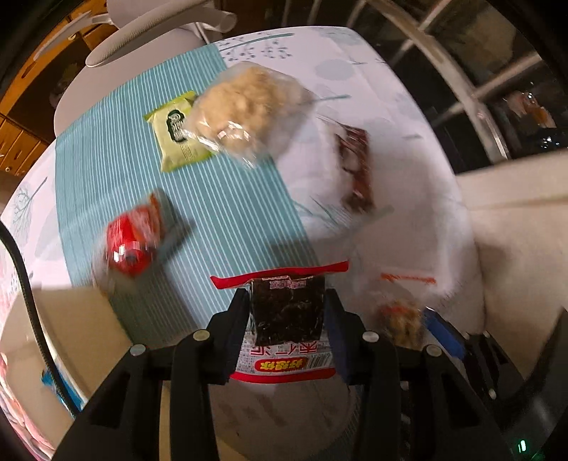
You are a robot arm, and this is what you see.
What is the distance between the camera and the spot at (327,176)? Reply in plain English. Roughly 16 cm from the viewpoint.
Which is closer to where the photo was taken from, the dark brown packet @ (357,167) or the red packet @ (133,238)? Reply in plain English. The red packet is the nearer one.
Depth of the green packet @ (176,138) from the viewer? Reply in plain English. Depth: 13 cm.
